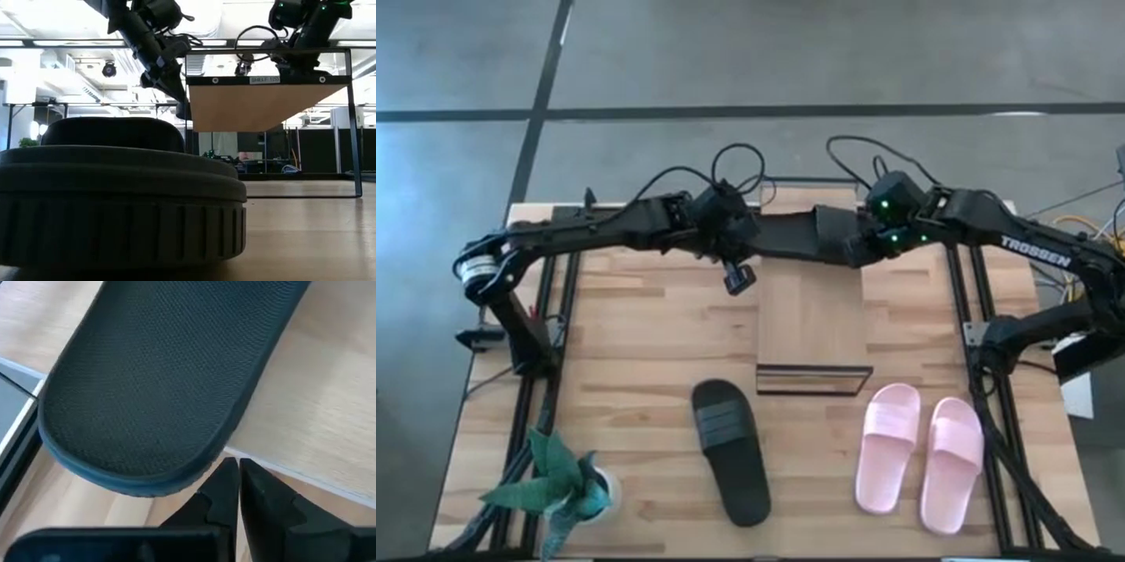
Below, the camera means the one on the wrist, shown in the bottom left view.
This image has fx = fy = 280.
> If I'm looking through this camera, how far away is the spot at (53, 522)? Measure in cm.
27.9 centimeters.
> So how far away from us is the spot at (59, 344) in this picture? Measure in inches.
6.5 inches.
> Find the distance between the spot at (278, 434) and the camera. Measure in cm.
13.6 centimeters.
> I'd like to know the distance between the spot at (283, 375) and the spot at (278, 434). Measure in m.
0.033 meters.
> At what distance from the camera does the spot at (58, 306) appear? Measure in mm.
173 millimeters.
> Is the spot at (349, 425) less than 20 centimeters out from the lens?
Yes.
